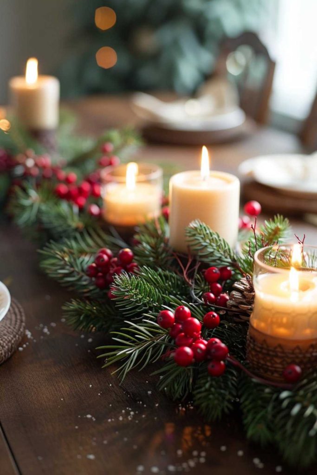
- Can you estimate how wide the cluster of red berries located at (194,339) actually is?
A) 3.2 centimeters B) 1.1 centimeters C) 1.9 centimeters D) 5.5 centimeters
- D)
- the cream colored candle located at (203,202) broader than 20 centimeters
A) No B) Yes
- A)
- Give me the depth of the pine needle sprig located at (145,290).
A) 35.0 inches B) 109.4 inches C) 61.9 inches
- A)
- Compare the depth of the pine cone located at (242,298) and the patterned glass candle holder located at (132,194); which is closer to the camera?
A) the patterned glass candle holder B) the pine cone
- B)
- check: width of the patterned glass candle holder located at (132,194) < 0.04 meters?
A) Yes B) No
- B)
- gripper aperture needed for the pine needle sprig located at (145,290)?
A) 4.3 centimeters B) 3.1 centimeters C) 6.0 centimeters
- A)
